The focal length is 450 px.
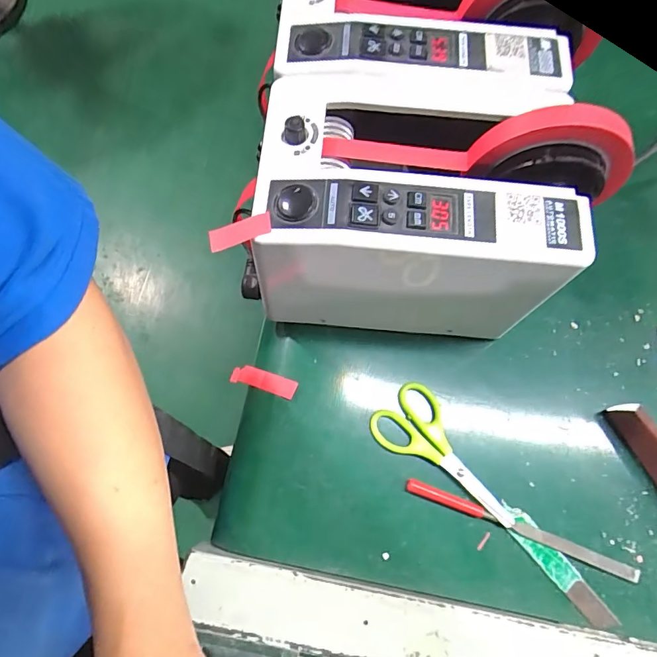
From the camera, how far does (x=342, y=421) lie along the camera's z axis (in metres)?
0.374

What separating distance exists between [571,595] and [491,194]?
0.304 metres

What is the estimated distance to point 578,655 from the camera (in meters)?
0.320

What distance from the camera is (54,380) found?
212mm

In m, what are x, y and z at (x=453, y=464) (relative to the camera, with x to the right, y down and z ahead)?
(0.101, 0.110, 0.361)

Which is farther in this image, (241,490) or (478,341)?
(478,341)

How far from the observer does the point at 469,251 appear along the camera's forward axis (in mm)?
263

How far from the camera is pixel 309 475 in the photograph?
36.1 centimetres

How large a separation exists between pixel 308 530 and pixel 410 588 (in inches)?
3.46

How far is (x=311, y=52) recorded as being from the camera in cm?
31.2

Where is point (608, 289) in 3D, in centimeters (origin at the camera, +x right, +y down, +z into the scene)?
(26.4, -3.7, 42.2)

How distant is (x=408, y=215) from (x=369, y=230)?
0.027 m

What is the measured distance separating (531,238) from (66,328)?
0.259 metres

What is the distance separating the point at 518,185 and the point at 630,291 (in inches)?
8.84

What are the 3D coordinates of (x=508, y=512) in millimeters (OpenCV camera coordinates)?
(140, 143, 349)

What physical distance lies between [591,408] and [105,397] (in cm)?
37.6

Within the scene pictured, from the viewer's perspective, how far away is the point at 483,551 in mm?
348

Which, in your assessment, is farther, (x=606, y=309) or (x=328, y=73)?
(x=606, y=309)

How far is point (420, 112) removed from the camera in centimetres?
31.0

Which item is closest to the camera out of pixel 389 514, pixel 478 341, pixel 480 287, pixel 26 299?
pixel 26 299

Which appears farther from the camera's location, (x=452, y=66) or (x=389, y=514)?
(x=389, y=514)

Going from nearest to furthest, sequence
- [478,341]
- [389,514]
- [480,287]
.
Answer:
[480,287], [389,514], [478,341]

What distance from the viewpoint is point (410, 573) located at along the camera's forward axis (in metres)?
0.342
